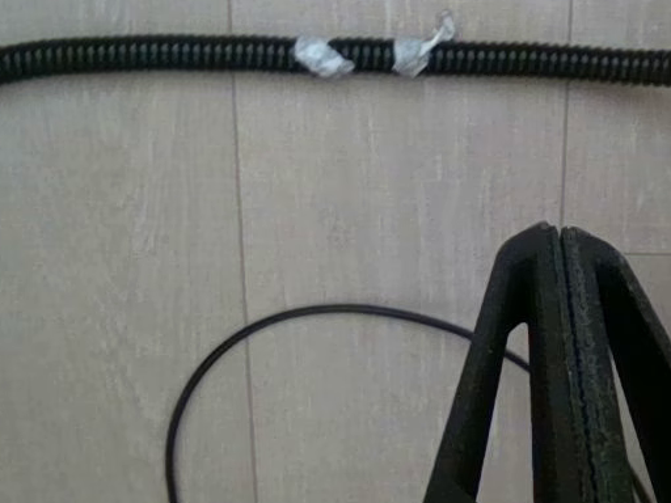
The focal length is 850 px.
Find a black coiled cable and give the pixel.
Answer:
(366, 58)

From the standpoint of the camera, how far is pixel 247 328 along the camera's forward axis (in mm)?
575

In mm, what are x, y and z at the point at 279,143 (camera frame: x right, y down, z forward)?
(-31, -66, 540)

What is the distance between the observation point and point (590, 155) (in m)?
0.505

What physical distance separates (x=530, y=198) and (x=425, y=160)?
6.9cm

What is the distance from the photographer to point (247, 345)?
1.899ft

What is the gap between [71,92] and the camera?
55.5 cm

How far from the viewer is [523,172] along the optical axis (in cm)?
51.6

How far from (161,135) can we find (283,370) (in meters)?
0.167

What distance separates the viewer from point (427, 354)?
0.558 metres

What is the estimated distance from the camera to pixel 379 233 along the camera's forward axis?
0.543 metres

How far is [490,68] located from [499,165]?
0.197 feet

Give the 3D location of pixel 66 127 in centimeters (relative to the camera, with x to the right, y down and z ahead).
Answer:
(-16.1, -7.5, 56.2)

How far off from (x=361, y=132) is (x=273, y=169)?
0.060 meters

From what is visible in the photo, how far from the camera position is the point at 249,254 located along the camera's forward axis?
56.3 centimetres
